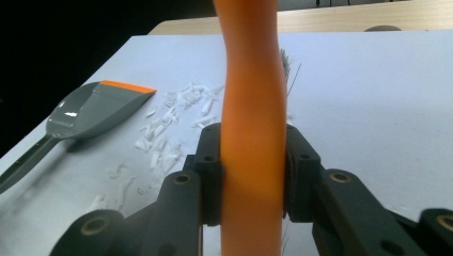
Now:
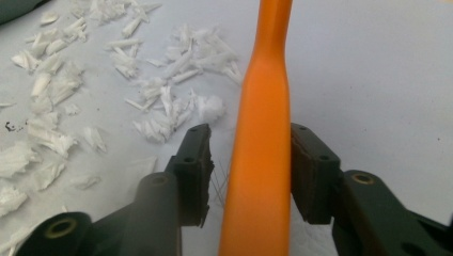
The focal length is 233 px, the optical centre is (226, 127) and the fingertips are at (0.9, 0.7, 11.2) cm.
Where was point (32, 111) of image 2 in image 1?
[152, 179]
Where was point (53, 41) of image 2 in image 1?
[157, 126]
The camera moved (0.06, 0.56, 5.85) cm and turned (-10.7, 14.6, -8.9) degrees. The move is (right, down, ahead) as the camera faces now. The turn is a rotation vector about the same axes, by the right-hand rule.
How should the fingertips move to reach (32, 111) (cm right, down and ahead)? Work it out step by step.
Match in image 1: (152, 179)
Lens distortion: small
Corrected for the turn = (152, 179) rotated by (10.7, -14.6, 8.9) degrees = (77, 120)
Shift in x = 77 − 32 = 45 px
Pixels from centre = 77 − 226 = -149 px
Depth = (focal length × move right − pixels from centre × move ahead) / shift = (233 × 0.06 − (-149) × 5.85) / 45 = (13.98 − (-871.65)) / 45 = 885.63 / 45 = 19.7 cm
Right of the camera ≈ -16.6 cm
Down from the camera ≈ -1.4 cm
Offset = (right, down, depth) − fingertips = (-16.6, -1.4, 19.7) − (0.9, 0.7, 11.2) = (-17.5, -2.1, 8.5) cm
Between the fingers? no
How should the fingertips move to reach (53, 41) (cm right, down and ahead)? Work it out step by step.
Match in image 1: (157, 126)
Lens distortion: small
Corrected for the turn = (157, 126) rotated by (10.7, -14.6, 8.9) degrees = (88, 62)
Shift in x = 88 − 53 = 35 px
Pixels from centre = 88 − 226 = -138 px
Depth = (focal length × move right − pixels from centre × move ahead) / shift = (233 × 0.06 − (-138) × 5.85) / 35 = (13.98 − (-807.3)) / 35 = 821.28 / 35 = 23.5 cm
Right of the camera ≈ -17.6 cm
Down from the camera ≈ -8.8 cm
Offset = (right, down, depth) − fingertips = (-17.6, -8.8, 23.5) − (0.9, 0.7, 11.2) = (-18.5, -9.5, 12.3) cm
Between the fingers? no
